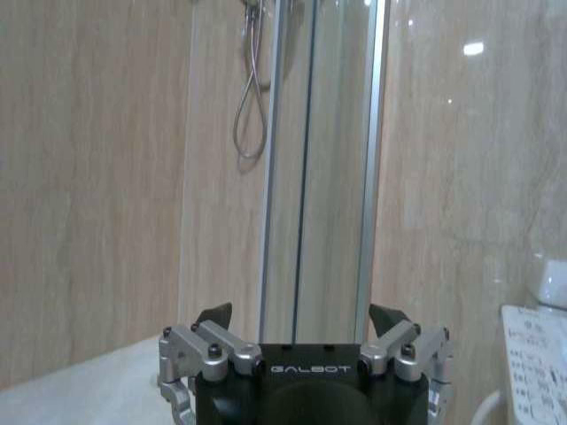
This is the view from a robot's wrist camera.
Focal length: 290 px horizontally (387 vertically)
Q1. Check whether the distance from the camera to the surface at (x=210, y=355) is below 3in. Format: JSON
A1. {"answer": false}

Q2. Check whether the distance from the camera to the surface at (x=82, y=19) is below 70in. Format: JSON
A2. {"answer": true}

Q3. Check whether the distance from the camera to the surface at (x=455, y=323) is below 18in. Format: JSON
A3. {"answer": false}

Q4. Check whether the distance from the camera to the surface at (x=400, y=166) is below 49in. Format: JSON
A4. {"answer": true}

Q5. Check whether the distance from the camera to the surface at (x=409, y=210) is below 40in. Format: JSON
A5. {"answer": true}

